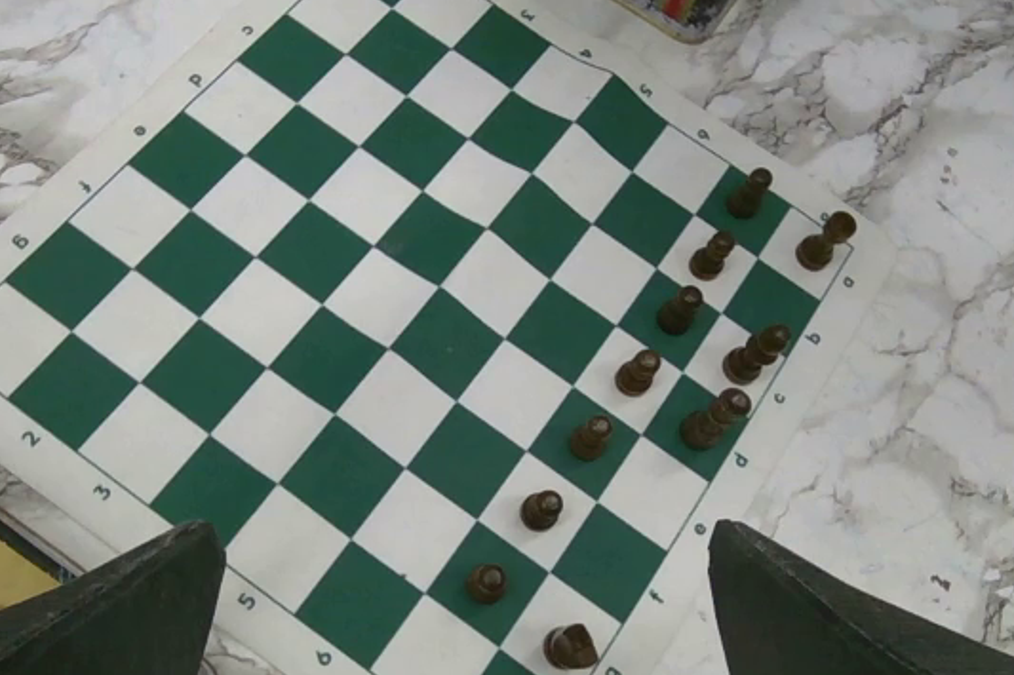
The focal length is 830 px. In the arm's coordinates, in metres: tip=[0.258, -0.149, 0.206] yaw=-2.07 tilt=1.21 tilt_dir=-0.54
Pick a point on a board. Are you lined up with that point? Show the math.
Board: at (284, 335)
Spot straight below the gripper: (422, 640)
Offset right in the picture ≈ -0.064 m
Offset up in the picture ≈ 0.127 m
Picture right, in the arm's axes = (cos(yaw), sin(yaw)) = (cos(-2.07), sin(-2.07)) = (-0.479, -0.878)
Picture up, in the arm's axes = (-sin(yaw), cos(yaw)) = (0.878, -0.479)
Move = offset right × picture right + offset up × picture up = -0.064 × (-0.479, -0.878) + 0.127 × (0.878, -0.479) = (0.142, -0.005) m
Goal = tip + move = (0.258, -0.149) + (0.142, -0.005) = (0.400, -0.154) m
Distance to move = √(0.142² + (-0.005)²) = 0.142 m
Lined up (within 0.02 m)? 0.142 ≥ 0.02, so no
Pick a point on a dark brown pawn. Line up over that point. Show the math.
Dark brown pawn: at (744, 202)
Spot straight below the gripper: (422, 640)
Offset right in the picture ≈ 0.148 m
Offset up in the picture ≈ 0.206 m
Picture right, in the arm's axes = (cos(yaw), sin(yaw)) = (cos(-2.07), sin(-2.07)) = (-0.479, -0.878)
Picture up, in the arm's axes = (-sin(yaw), cos(yaw)) = (0.878, -0.479)
Move = offset right × picture right + offset up × picture up = 0.148 × (-0.479, -0.878) + 0.206 × (0.878, -0.479) = (0.110, -0.229) m
Goal = tip + move = (0.258, -0.149) + (0.110, -0.229) = (0.368, -0.378) m
Distance to move = √(0.110² + (-0.229)²) = 0.254 m
Lined up before the move (within 0.02 m)? 0.254 ≥ 0.02, so no
